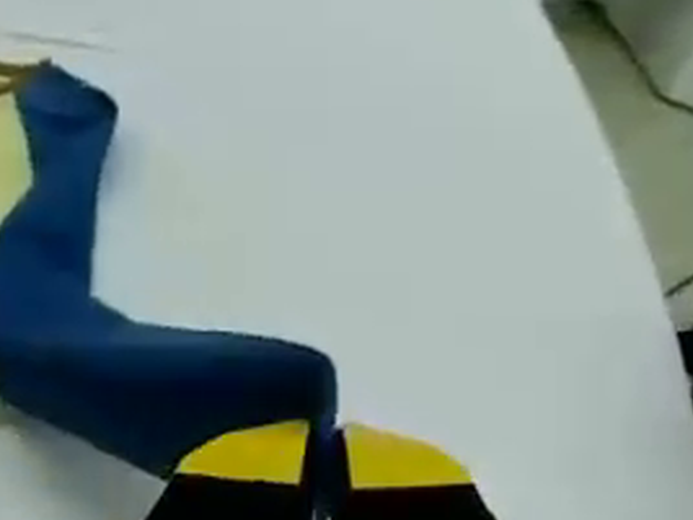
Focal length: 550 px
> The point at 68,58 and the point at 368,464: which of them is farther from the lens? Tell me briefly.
The point at 68,58 is further away.
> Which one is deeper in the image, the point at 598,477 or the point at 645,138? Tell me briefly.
Looks like the point at 645,138.
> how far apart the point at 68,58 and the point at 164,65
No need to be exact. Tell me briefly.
Straight line: 88 millimeters.
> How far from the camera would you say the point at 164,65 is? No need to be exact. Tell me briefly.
Somewhere near 413 millimeters.
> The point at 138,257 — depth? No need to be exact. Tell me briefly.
It's about 282 millimeters away.
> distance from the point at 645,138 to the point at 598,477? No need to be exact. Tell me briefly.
About 2247 millimeters apart.
